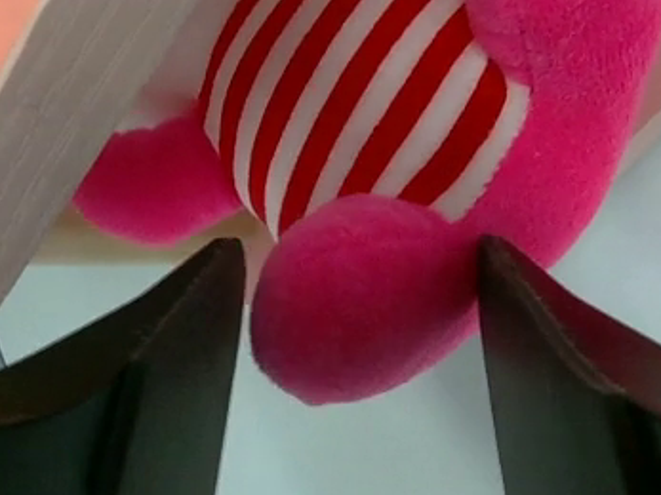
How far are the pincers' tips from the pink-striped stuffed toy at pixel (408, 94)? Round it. 3 cm
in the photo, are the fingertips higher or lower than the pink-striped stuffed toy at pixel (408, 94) lower
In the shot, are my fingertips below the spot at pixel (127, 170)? yes
